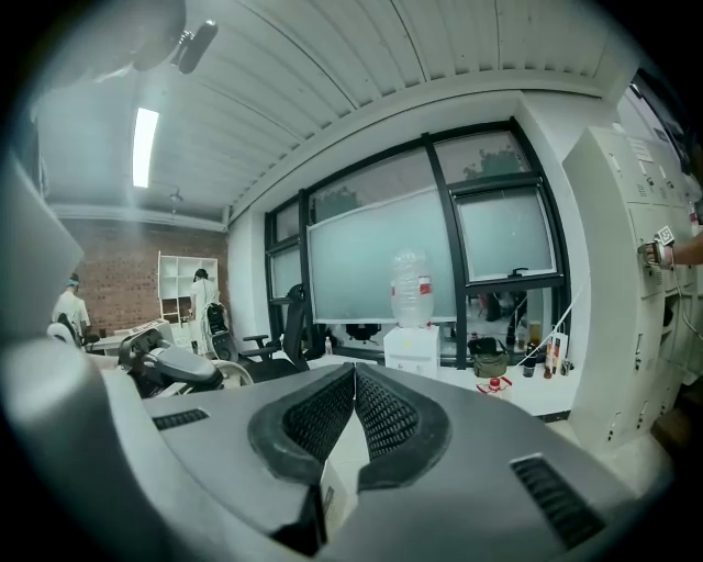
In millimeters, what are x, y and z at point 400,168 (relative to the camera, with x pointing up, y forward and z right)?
(1138, 1470, 453)

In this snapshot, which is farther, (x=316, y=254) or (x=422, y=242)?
(x=316, y=254)

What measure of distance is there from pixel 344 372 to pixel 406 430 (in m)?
0.050

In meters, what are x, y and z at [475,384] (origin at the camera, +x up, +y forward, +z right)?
(-0.753, 0.924, 0.859)

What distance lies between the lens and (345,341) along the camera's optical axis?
1.867 metres

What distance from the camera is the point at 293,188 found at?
198.2cm

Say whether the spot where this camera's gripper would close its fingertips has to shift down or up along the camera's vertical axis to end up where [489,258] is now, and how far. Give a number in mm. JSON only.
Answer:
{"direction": "up", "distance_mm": 227}

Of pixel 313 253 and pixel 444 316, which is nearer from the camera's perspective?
pixel 444 316

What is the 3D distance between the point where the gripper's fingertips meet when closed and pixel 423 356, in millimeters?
861

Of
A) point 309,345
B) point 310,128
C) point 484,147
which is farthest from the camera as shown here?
point 309,345

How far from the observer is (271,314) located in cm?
240.4

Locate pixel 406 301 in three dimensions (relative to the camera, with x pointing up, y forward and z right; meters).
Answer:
(-0.116, 0.889, 0.282)

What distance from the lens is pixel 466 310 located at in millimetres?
1161

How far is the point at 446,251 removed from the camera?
1.273 m

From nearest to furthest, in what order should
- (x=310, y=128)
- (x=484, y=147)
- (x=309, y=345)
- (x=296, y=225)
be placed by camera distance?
(x=484, y=147)
(x=310, y=128)
(x=309, y=345)
(x=296, y=225)

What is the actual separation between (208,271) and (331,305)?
7.676ft

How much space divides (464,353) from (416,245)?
1003 millimetres

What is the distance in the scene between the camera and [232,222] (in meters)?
2.653

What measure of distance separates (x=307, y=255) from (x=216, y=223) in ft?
6.497

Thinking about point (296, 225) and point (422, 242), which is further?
point (296, 225)

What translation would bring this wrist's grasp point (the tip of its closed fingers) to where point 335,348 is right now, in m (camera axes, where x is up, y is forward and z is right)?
(-0.756, 1.768, -0.232)

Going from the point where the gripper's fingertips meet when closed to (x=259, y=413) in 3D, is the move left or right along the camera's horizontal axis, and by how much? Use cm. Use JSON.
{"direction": "left", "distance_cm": 3.0}

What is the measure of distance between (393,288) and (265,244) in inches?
91.71

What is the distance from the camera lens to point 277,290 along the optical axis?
2.393 meters

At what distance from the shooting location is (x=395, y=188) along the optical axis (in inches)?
58.95

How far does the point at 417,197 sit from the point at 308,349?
2.030 metres

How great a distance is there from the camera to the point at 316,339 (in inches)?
77.90
